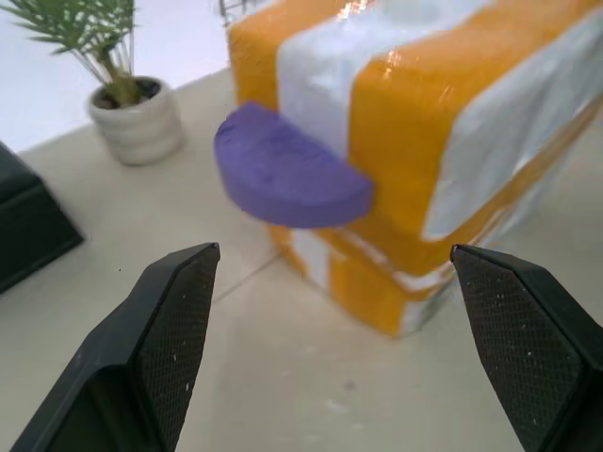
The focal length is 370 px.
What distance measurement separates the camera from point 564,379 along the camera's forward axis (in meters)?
0.061

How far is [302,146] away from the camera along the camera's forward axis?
18.7 centimetres

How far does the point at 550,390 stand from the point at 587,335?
12 mm

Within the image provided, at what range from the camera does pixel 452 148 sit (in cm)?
13.2

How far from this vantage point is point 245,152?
18.7 centimetres

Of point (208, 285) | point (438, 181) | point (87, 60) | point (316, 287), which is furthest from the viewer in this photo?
point (87, 60)

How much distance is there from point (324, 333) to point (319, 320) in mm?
12

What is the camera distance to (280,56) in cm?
17.7

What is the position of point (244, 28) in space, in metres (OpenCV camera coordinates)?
(-0.028, -0.103, 0.191)

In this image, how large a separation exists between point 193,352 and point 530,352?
0.067 meters

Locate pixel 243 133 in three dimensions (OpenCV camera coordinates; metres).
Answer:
(-0.030, -0.050, 0.198)

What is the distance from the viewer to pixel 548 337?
0.211ft

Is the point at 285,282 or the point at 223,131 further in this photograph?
the point at 285,282

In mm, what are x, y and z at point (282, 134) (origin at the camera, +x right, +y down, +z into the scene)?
(-9, -49, 195)

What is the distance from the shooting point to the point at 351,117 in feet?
0.523

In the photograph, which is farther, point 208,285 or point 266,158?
point 266,158

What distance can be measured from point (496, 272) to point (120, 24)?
1.468 ft

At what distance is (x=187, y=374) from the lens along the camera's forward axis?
0.077 m

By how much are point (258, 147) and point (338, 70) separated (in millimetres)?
57

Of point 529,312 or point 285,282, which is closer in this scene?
point 529,312

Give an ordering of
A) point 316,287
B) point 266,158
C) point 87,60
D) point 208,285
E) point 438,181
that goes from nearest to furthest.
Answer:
point 208,285
point 438,181
point 266,158
point 316,287
point 87,60

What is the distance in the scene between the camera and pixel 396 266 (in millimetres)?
207

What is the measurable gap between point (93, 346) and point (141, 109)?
0.420 metres
